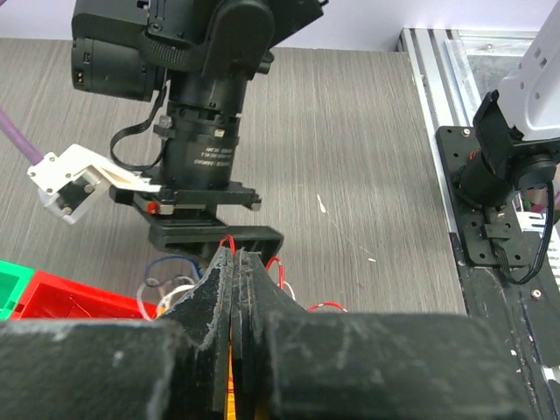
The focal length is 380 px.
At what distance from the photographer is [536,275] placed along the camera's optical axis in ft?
1.481

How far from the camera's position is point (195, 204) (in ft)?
0.866

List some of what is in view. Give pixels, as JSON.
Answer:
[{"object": "red cable", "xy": [227, 238]}]

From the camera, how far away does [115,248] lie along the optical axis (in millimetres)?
423

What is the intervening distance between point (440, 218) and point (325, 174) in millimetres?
149

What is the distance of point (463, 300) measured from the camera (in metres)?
0.434

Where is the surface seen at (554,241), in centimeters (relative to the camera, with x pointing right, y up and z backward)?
(32.5, -3.8, -47.7)

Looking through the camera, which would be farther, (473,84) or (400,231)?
(473,84)

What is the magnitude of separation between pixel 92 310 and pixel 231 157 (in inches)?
7.97

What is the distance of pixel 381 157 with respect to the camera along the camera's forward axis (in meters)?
0.517

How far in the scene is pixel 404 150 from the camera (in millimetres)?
526

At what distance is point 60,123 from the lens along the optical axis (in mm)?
498

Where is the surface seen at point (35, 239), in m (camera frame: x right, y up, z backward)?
(-0.288, -0.034, -0.418)

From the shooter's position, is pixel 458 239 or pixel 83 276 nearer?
pixel 83 276

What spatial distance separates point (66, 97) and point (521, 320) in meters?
0.643

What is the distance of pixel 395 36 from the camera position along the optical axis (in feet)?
2.159

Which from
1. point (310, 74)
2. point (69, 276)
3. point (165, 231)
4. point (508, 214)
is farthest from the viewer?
point (310, 74)

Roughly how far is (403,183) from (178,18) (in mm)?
369
